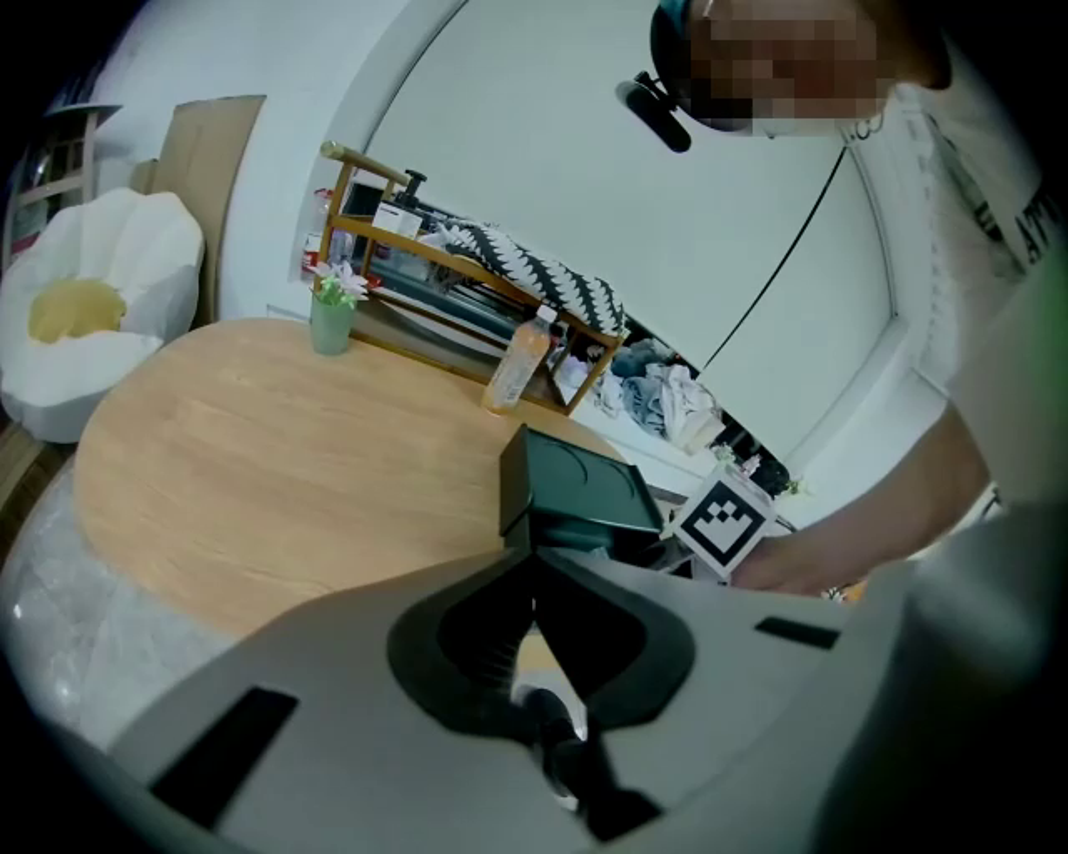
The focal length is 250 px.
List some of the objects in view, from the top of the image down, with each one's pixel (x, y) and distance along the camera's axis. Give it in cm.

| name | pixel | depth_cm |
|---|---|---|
| small white box | [389, 217] | 35.0 |
| black white patterned cloth | [593, 301] | 47.1 |
| wooden rack | [377, 321] | 57.1 |
| green flower vase | [331, 326] | 33.3 |
| plastic drink bottle | [529, 344] | 41.4 |
| dark green box | [553, 491] | 31.3 |
| white fiducial marker cube | [730, 514] | 16.4 |

